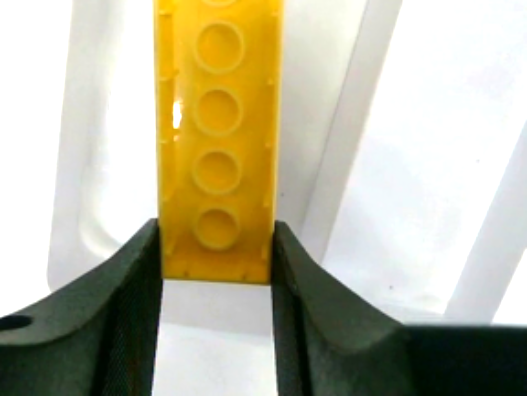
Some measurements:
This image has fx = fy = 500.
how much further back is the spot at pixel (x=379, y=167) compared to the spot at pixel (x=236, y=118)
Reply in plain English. The spot at pixel (x=379, y=167) sits 3.5 inches further back.
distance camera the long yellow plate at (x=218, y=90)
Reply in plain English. About 4.7 inches from the camera.
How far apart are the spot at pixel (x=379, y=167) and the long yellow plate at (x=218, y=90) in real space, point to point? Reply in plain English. I get 4.3 inches.
